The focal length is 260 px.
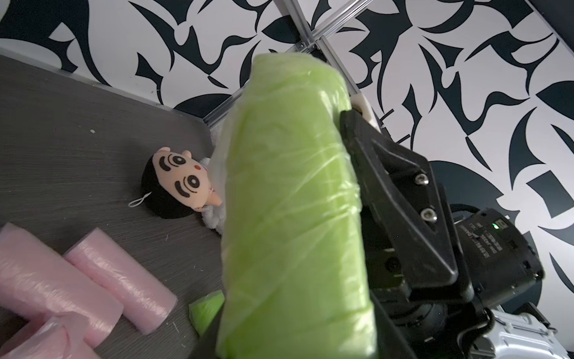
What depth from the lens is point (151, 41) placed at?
1.775 feet

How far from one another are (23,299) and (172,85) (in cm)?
54.9

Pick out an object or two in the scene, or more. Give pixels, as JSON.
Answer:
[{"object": "roll", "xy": [291, 218]}]

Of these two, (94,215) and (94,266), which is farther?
(94,215)

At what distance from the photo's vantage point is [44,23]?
1.336 ft

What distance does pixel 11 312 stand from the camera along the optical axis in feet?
0.884

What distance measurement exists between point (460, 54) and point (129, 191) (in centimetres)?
82.9

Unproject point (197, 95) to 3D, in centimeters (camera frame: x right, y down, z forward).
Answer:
(-26.6, -23.9, 77.6)

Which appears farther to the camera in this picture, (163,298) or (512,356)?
(163,298)

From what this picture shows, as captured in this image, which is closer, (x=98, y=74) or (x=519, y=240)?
(x=519, y=240)

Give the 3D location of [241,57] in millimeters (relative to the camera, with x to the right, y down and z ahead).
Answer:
(-131, -334, 742)

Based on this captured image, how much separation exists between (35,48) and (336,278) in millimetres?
604

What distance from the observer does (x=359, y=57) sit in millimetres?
752

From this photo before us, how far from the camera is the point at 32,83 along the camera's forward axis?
0.401 metres

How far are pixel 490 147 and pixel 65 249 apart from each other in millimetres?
864

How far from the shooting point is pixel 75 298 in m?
0.281

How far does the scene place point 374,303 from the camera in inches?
3.40

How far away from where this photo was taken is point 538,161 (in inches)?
24.02
